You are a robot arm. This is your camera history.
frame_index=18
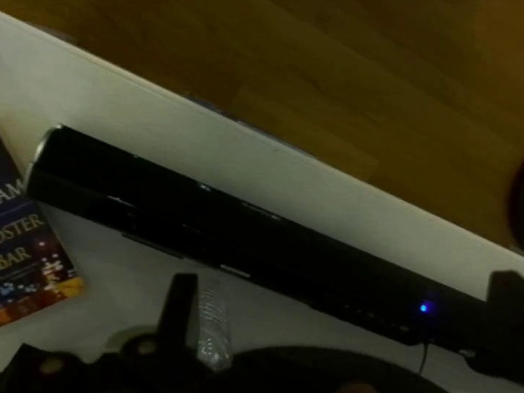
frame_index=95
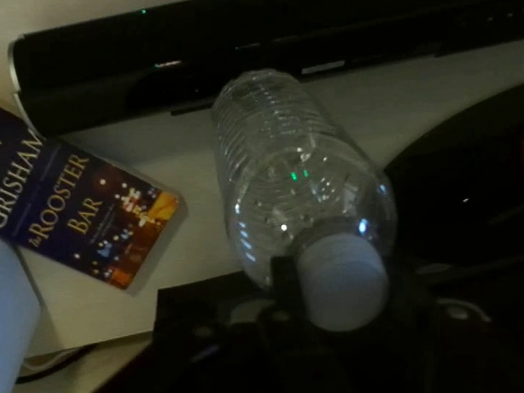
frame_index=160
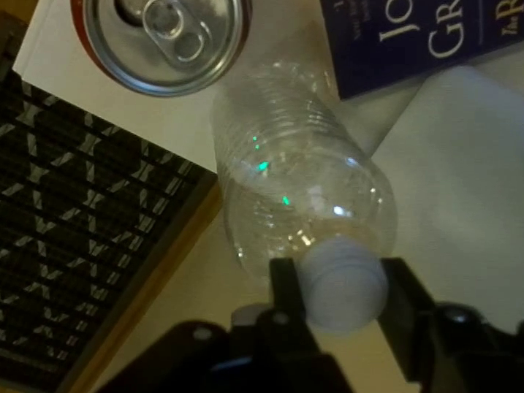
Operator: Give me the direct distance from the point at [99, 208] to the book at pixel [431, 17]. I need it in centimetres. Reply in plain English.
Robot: The distance of the point at [99, 208] from the book at pixel [431, 17] is about 96.4 cm.
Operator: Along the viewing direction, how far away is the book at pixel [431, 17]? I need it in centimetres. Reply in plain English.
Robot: The scene depth at the book at pixel [431, 17] is 29.9 cm.
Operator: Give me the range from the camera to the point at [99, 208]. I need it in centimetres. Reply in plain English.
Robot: The point at [99, 208] has a depth from the camera of 114.7 cm.
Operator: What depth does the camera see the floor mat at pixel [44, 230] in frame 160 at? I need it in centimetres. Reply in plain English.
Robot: Along the camera's viewing axis, the floor mat at pixel [44, 230] in frame 160 is 114.5 cm out.
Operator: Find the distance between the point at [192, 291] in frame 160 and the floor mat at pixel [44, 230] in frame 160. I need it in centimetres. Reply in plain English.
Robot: The point at [192, 291] in frame 160 and the floor mat at pixel [44, 230] in frame 160 sit about 35.2 cm from each other.
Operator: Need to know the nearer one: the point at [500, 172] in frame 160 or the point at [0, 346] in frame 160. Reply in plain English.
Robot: From the camera's viewpoint, the closer of the point at [500, 172] in frame 160 and the point at [0, 346] in frame 160 is the point at [500, 172] in frame 160.
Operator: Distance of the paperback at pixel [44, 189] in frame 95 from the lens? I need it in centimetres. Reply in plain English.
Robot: The paperback at pixel [44, 189] in frame 95 is at a depth of 43.4 cm.
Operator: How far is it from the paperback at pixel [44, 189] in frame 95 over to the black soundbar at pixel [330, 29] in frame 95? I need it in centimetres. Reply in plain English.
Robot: Straight-line distance, the paperback at pixel [44, 189] in frame 95 to the black soundbar at pixel [330, 29] in frame 95: 25.7 cm.
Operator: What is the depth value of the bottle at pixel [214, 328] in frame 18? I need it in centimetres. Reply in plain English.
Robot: The bottle at pixel [214, 328] in frame 18 has a depth from the camera of 43.9 cm.
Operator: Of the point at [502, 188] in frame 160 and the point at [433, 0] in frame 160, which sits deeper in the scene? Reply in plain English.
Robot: Of the point at [502, 188] in frame 160 and the point at [433, 0] in frame 160, the one sitting further away is the point at [433, 0] in frame 160.
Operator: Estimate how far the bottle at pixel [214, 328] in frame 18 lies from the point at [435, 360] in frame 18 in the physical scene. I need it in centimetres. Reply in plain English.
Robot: The estimated distance from the bottle at pixel [214, 328] in frame 18 to the point at [435, 360] in frame 18 is 31.6 cm.
